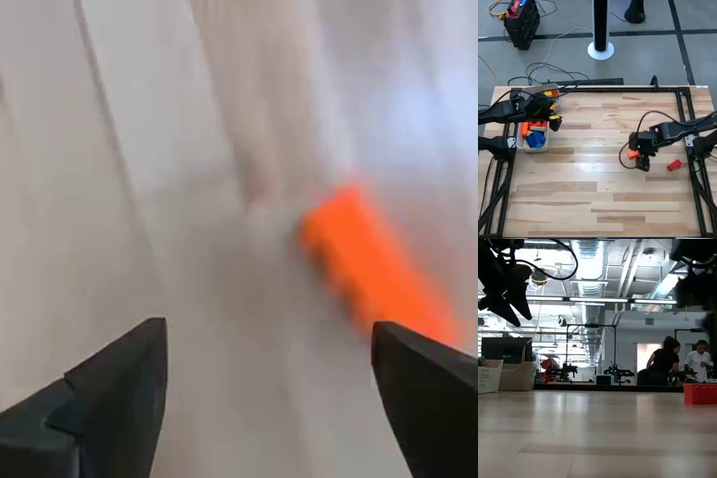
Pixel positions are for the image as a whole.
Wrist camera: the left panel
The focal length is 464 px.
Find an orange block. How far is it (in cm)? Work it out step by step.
Location: (380, 272)
Endpoints: (343, 308), (416, 253)
Apparent span = sqrt((416 - 343)^2 + (308 - 253)^2) = 91 px
Physical span ≈ 3.3 cm
Distance = focal length * physical span / apparent span = 464 * 3.3 / 91 = 16.8 cm
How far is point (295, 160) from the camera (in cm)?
17.6
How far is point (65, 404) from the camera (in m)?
0.065
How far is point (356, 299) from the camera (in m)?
0.177
